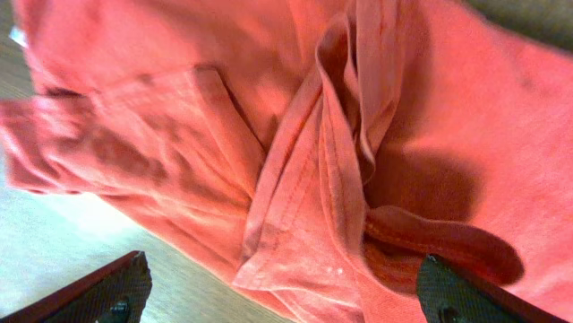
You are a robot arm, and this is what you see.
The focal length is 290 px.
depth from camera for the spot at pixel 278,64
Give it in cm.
~15.1cm
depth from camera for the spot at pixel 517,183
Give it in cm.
~12.7cm
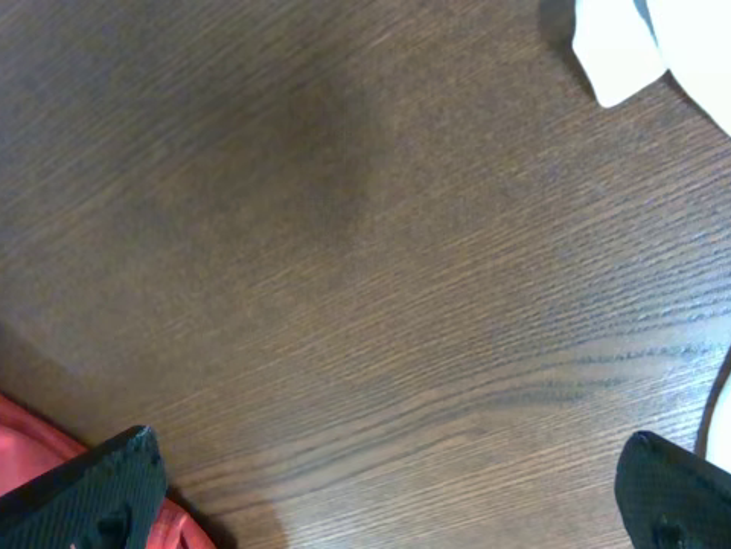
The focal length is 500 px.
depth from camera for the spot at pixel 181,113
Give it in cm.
~23.4cm
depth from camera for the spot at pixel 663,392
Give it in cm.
~19.5cm
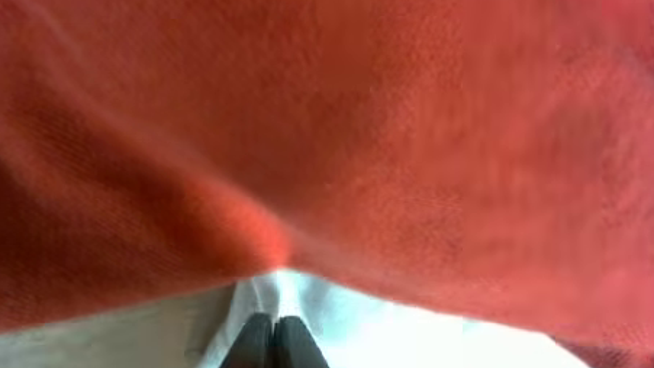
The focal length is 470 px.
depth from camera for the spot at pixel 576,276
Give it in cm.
~9.9cm
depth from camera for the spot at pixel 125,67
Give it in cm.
~7.1cm
